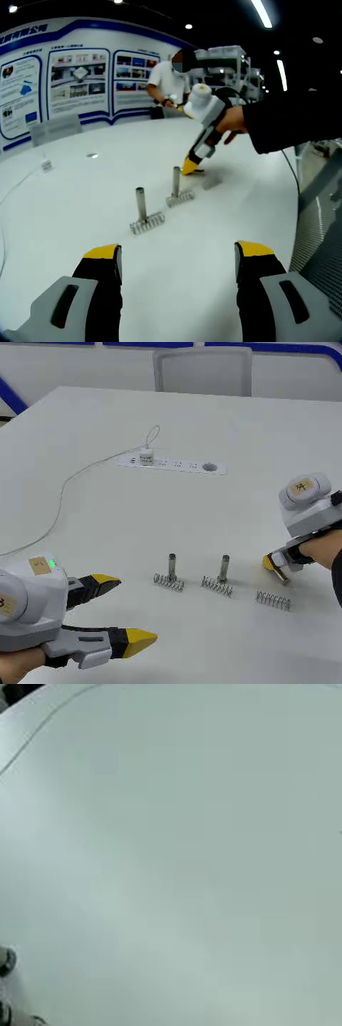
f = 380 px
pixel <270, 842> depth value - 189 mm
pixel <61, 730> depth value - 422 mm
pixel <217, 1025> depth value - 133 mm
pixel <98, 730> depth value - 375 mm
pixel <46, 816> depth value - 287 mm
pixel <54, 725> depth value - 450 mm
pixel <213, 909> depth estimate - 171 mm
